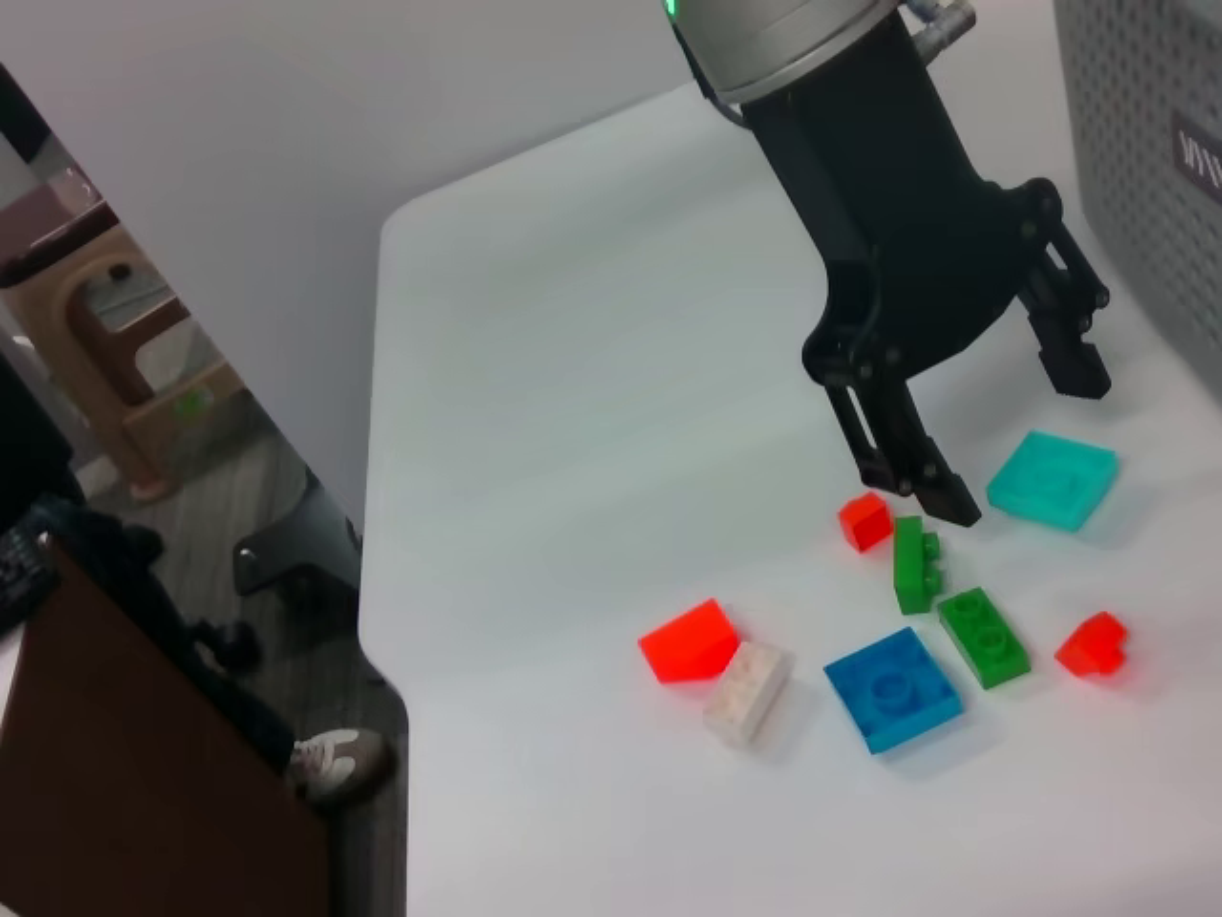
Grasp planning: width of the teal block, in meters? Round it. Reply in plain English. The span of the teal block from edge to edge is 0.03 m.
